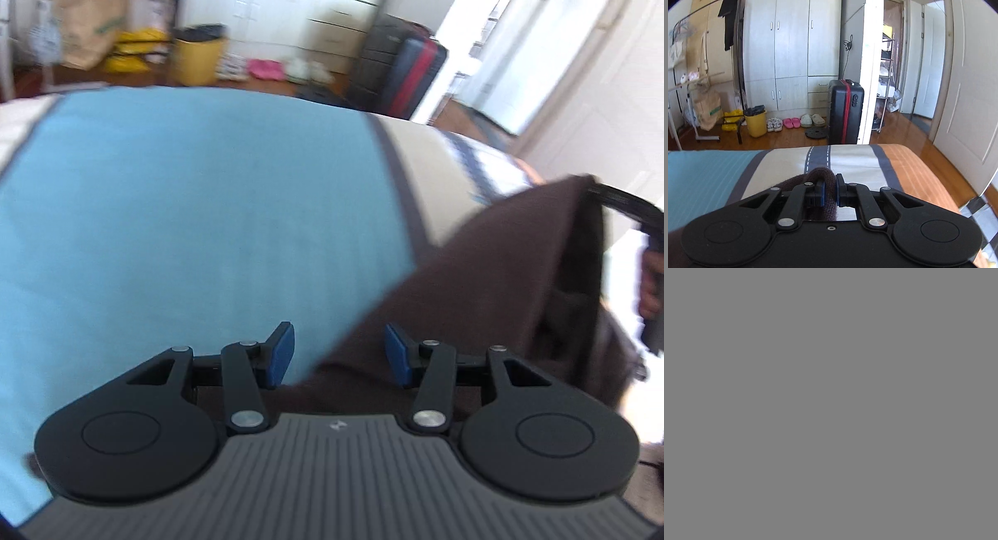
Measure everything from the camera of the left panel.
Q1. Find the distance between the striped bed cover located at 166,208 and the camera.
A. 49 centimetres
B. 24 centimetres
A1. B

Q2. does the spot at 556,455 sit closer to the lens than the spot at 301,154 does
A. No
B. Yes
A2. B

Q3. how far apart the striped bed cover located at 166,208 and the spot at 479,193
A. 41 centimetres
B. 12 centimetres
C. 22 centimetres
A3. A

